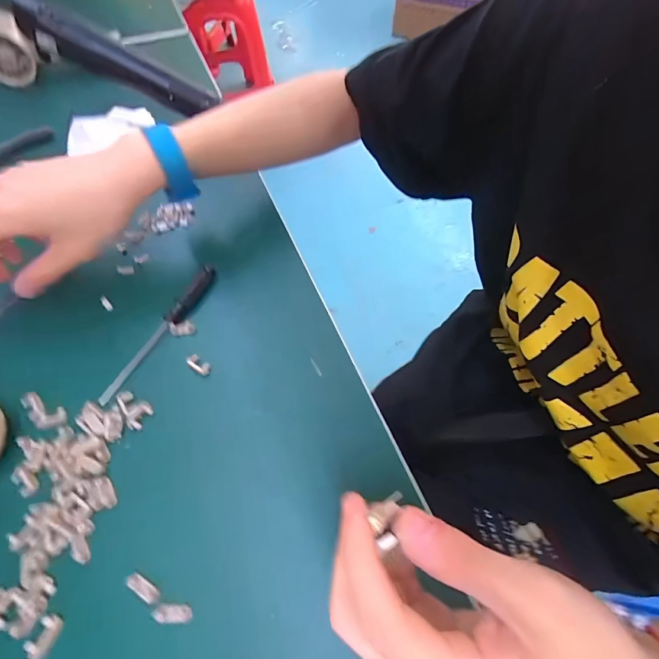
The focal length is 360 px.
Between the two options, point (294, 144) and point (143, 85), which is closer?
point (294, 144)

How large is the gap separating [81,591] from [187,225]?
295mm

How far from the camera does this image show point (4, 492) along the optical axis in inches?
10.13

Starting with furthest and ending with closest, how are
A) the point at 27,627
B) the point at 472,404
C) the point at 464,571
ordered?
the point at 472,404 > the point at 27,627 > the point at 464,571

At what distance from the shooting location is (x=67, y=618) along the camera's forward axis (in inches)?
8.09

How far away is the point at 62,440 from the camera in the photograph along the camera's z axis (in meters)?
0.246

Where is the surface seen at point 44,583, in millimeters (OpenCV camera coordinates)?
(-166, 148, 210)

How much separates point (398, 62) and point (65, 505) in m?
0.389

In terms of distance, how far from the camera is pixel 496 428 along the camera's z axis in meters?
0.340

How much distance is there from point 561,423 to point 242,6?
5.646ft

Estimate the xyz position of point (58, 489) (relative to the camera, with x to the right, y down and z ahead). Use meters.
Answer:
(-0.175, 0.103, 0.233)

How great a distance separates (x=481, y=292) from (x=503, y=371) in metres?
0.123

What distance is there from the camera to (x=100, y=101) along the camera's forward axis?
0.454 metres

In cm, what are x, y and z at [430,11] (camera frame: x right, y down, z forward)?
(49.3, -154.4, 175.3)

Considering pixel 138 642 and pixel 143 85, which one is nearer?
pixel 138 642

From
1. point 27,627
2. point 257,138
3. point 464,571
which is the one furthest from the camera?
point 257,138

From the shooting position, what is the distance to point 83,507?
22.8 centimetres

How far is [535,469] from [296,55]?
91.70 inches

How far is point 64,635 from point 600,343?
352 millimetres

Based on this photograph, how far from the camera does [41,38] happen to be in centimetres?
34.3

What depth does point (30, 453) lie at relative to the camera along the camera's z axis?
0.787 ft

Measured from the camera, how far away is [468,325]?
0.408 m

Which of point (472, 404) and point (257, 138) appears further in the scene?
point (472, 404)
